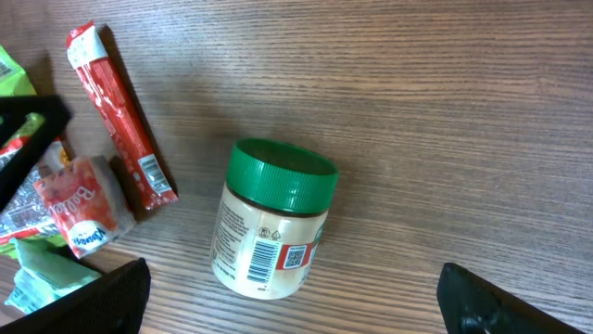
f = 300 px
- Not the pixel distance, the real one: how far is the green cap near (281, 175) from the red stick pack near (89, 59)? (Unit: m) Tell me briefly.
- 0.191 m or so.
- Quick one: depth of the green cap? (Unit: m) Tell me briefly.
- Estimated at 0.154 m.
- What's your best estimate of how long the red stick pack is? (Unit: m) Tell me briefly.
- 0.153 m or so.
